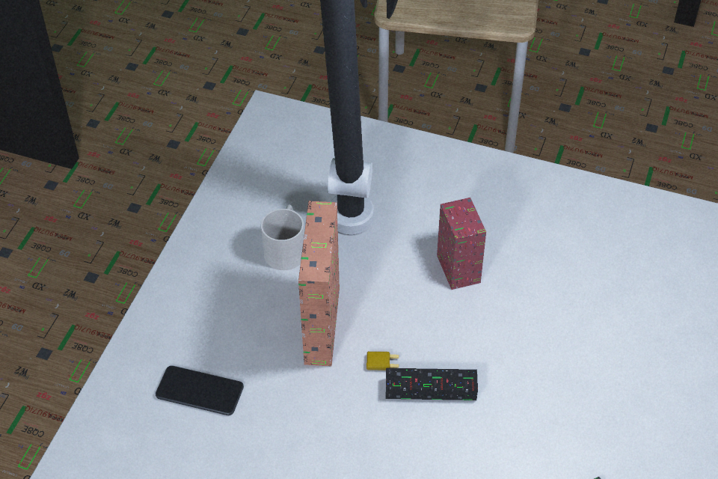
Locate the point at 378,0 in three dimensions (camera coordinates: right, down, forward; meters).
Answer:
(0.055, -0.659, 3.507)

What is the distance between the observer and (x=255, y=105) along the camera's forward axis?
2.934m

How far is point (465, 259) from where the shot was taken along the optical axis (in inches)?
99.34

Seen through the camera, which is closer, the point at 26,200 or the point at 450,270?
the point at 450,270

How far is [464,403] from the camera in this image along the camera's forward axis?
2.416m

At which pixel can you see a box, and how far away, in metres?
[319, 283], 2.270 metres

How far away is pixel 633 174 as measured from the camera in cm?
370.7

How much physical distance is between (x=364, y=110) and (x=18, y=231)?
108.8 cm

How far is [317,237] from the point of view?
7.646ft

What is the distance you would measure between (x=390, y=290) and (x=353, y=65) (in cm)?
53.3

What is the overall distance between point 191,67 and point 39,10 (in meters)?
0.763

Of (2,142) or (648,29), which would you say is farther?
(648,29)

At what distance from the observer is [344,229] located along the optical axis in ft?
8.760

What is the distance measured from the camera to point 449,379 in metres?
2.406

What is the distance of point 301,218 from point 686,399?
83.6 centimetres

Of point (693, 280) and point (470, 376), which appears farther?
point (693, 280)

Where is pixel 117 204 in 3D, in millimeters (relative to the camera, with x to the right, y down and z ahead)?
(-691, -100, 3645)

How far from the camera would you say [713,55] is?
4.034 meters
